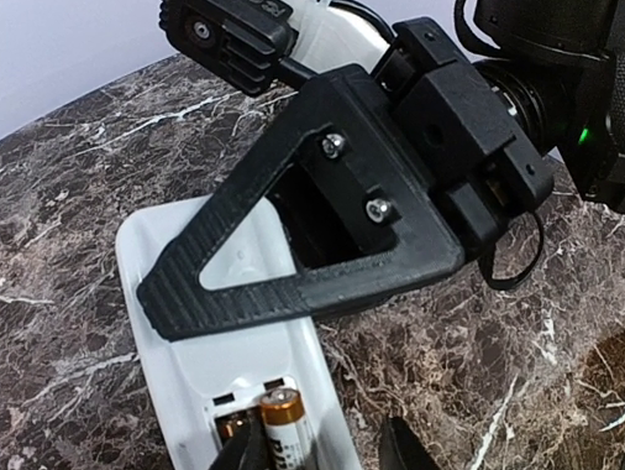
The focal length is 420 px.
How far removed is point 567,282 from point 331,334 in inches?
9.03

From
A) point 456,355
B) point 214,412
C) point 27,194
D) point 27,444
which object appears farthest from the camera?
point 27,194

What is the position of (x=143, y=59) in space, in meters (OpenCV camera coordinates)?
(-0.260, -0.266, 0.577)

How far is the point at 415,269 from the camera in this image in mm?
103

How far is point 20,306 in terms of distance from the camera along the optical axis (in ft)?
0.937

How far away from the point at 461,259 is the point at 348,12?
9.3cm

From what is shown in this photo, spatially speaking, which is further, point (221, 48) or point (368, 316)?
point (368, 316)

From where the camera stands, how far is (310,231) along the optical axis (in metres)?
0.131

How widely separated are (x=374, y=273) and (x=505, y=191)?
0.043 meters

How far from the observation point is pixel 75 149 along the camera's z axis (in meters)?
0.416

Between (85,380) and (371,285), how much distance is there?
249 mm

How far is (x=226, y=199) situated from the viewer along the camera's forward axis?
0.104 meters

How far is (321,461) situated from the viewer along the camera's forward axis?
0.332ft

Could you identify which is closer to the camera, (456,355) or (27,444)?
(27,444)

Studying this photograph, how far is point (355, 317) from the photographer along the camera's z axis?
312mm

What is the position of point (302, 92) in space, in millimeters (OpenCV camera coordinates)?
(-3, -39, 110)

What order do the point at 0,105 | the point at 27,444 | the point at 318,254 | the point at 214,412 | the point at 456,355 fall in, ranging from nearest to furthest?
1. the point at 214,412
2. the point at 318,254
3. the point at 27,444
4. the point at 456,355
5. the point at 0,105

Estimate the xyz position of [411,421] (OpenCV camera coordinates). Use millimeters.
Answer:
(66, 125, 261)

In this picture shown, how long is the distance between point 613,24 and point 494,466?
0.864ft

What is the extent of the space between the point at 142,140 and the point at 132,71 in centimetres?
22.0

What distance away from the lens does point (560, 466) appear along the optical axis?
235 millimetres

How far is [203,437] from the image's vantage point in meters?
0.095

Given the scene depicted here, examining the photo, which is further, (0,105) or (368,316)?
(0,105)
